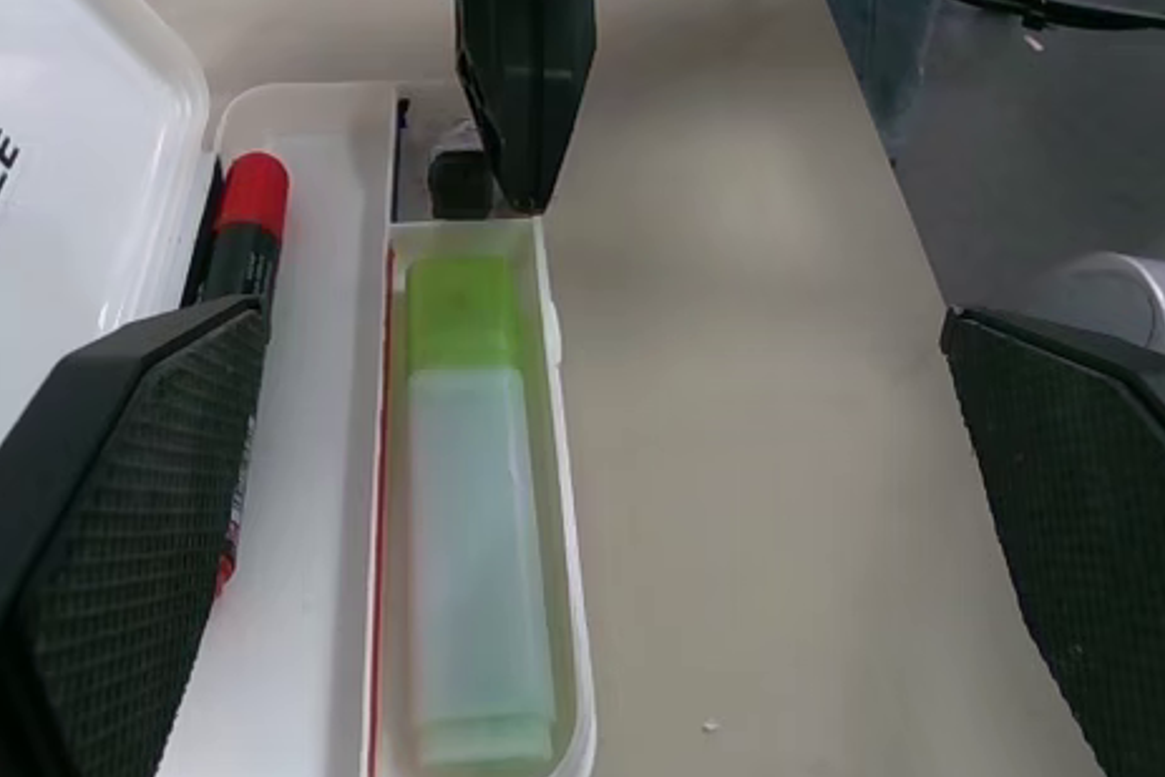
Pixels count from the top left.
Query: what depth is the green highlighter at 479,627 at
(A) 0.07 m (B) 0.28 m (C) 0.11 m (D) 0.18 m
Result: D
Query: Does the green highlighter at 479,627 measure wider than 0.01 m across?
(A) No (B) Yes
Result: B
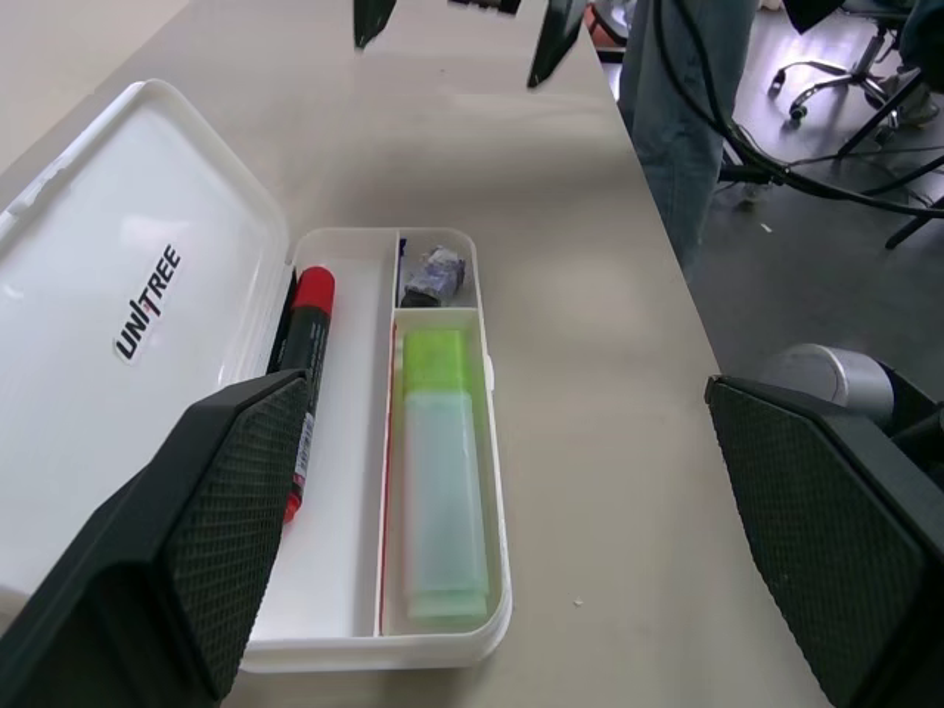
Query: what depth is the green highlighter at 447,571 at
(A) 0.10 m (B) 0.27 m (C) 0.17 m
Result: C
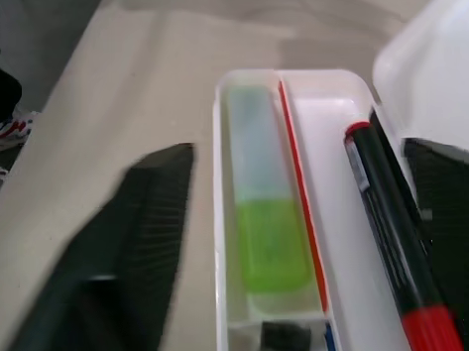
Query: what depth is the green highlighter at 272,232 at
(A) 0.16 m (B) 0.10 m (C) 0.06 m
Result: A
